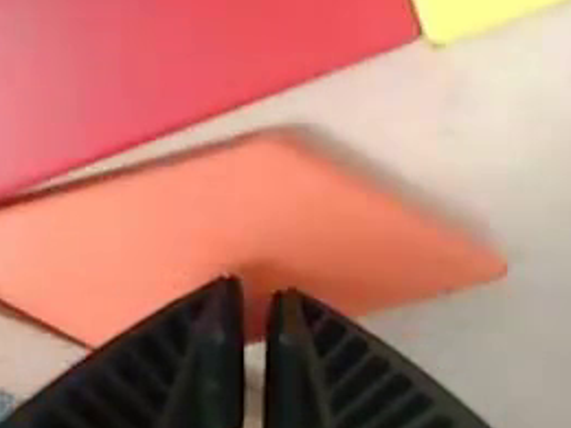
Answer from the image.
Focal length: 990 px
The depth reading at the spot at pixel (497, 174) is 13.2cm.
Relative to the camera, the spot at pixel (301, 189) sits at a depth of 12.6cm.
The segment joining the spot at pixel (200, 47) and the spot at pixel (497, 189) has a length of 4.4cm.
